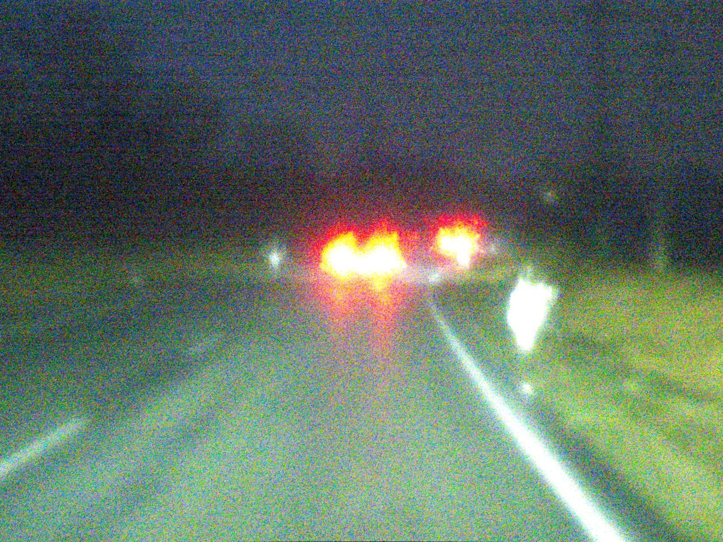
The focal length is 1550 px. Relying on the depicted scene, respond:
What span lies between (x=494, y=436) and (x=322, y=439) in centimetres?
149

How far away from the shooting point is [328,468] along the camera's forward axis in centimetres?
1053

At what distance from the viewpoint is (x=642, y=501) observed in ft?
30.9

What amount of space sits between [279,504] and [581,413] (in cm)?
536

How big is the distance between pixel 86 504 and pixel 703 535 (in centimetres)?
354

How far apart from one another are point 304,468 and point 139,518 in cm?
197

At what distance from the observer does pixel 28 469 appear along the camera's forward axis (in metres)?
10.3

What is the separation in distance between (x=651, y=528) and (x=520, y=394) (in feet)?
20.7

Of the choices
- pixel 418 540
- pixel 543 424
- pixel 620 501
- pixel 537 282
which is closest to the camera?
pixel 418 540

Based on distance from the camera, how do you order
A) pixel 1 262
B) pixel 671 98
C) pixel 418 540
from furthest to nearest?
pixel 1 262 → pixel 671 98 → pixel 418 540

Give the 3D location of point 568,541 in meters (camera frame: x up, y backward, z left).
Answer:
(-1.42, -8.19, -1.09)

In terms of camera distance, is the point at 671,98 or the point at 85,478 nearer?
the point at 85,478

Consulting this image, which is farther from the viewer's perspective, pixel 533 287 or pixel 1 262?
pixel 1 262

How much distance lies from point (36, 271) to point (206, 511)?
35084 mm

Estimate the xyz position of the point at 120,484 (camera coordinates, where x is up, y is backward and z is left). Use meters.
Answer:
(-1.35, -9.84, 1.53)

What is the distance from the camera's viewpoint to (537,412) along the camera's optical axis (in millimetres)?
14188

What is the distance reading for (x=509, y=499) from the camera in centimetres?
942

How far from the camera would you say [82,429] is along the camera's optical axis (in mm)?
12751

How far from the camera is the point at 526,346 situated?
2183 cm

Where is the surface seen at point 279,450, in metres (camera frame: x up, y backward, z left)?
(-1.32, -11.47, 0.60)

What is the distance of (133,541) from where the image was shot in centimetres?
790

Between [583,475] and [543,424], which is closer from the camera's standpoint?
[583,475]

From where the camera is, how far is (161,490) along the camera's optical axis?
945 cm
